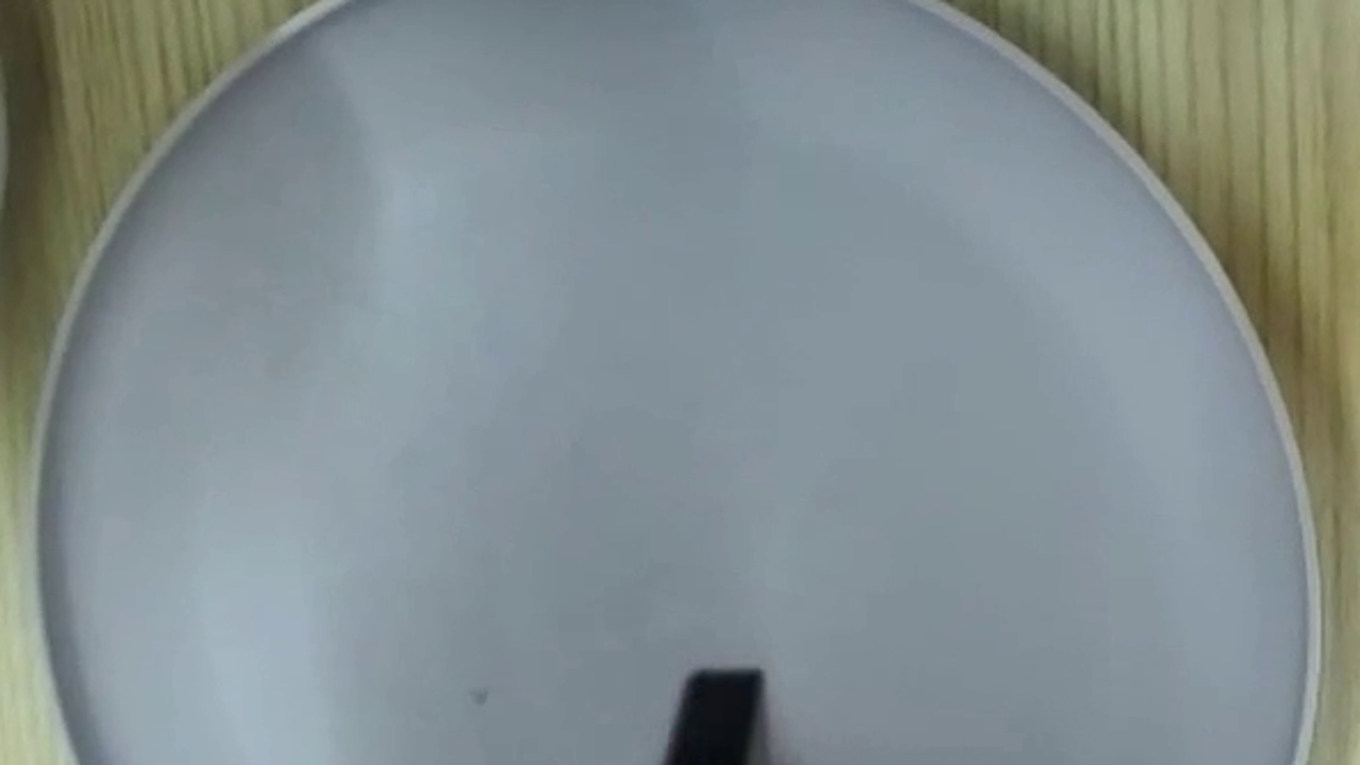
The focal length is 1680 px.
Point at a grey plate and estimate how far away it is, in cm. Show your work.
Location: (660, 336)
Edges: (51, 382), (1314, 570)
Span in the image = √((1314 - 51)² + (570 - 382)²) = 1277 px
Actual span ≈ 25.9 cm
Depth = focal length · actual span / span in the image = 1680 · 25.9 / 1277 = 34.1 cm
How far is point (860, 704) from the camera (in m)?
0.339
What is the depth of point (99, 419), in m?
0.353
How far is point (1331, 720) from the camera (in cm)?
32.6
